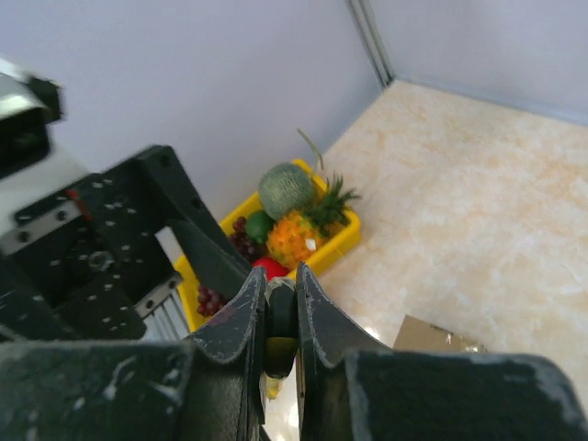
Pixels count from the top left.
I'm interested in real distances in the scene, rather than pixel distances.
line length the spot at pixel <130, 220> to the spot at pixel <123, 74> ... 48.9cm
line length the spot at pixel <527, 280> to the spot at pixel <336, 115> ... 55.8cm
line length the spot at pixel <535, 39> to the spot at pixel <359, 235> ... 40.4cm
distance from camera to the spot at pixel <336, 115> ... 87.6cm
